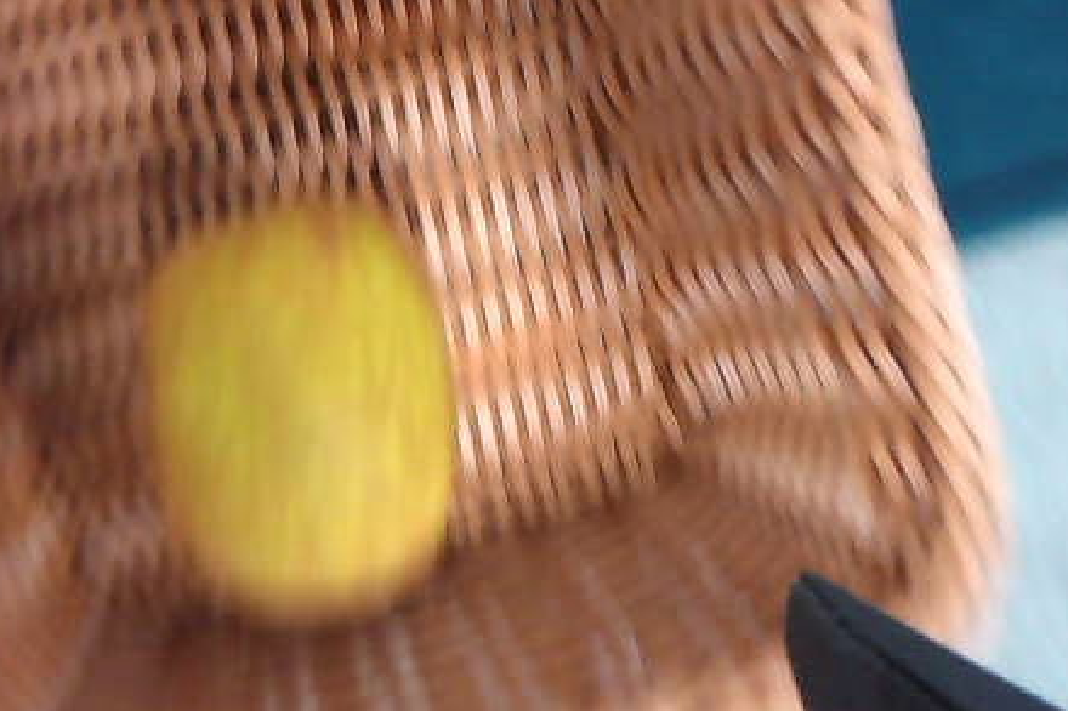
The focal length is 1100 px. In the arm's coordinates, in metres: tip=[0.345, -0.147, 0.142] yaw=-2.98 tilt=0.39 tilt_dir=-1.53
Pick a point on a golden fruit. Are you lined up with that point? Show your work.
Golden fruit: pixel (299, 406)
Where the gripper would land: (372, 534)
Offset right in the picture ≈ -0.012 m
Offset up in the picture ≈ 0.021 m
Picture right, in the arm's axes = (cos(yaw), sin(yaw)) = (cos(-2.98), sin(-2.98)) = (-0.987, -0.161)
Picture up, in the arm's axes = (-sin(yaw), cos(yaw)) = (0.161, -0.987)
Move = offset right × picture right + offset up × picture up = -0.012 × (-0.987, -0.161) + 0.021 × (0.161, -0.987) = (0.015, -0.019) m
New position = tip + move = (0.345, -0.147) + (0.015, -0.019) = (0.360, -0.166) m
Length of the move = √(0.015² + (-0.019)²) = 0.024 m
Lined up (within 0.02 m)? 0.024 ≥ 0.02, so no
